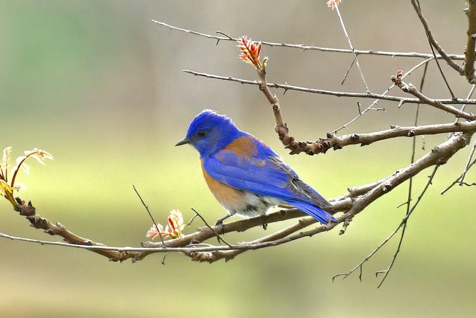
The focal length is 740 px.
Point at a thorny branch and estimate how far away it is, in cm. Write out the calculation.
Location: (276, 239)
Edge pixels: (0, 235), (469, 138)
Span in the image = √((469 − 0)² + (235 − 138)²) = 479 px
Actual span ≈ 37.3 cm
Distance from the camera = focal length × actual span / span in the image = 740 × 37.3 / 479 = 57.6 cm
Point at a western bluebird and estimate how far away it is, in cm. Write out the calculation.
Location: (248, 170)
Edge pixels: (188, 130), (326, 223)
Span in the image = √((326 − 188)² + (223 − 130)²) = 166 px
Actual span ≈ 16.5 cm
Distance from the camera = focal length × actual span / span in the image = 740 × 16.5 / 166 = 73.6 cm
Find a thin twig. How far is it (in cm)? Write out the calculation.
Location: (318, 48)
Edge pixels: (152, 20), (463, 58)
Span in the image = √((463 − 152)² + (58 − 20)²) = 313 px
Actual span ≈ 26.6 cm
Distance from the camera = focal length × actual span / span in the image = 740 × 26.6 / 313 = 62.9 cm
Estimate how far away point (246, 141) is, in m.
0.758
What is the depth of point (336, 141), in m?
0.546
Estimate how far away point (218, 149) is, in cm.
77.0
